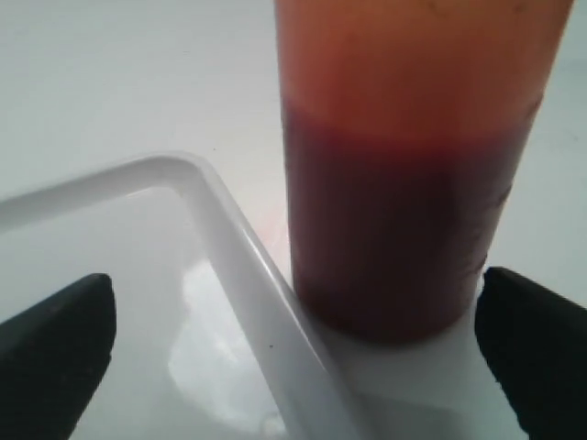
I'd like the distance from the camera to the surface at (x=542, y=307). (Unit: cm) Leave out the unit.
8.5
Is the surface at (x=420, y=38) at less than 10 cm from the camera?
Yes
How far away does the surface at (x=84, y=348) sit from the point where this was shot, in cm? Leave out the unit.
9.1
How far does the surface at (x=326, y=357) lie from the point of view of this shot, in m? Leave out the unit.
0.152
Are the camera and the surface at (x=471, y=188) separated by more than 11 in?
No
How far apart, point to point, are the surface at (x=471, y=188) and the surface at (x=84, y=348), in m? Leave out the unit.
0.093
